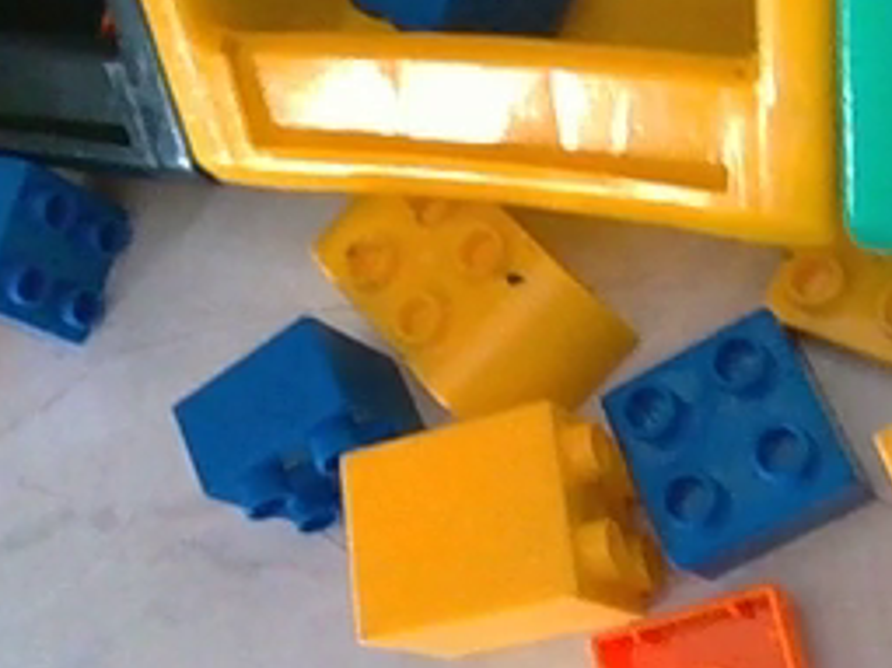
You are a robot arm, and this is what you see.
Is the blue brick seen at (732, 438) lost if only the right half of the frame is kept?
No
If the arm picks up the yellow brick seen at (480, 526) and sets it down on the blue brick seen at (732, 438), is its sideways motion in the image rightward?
Yes
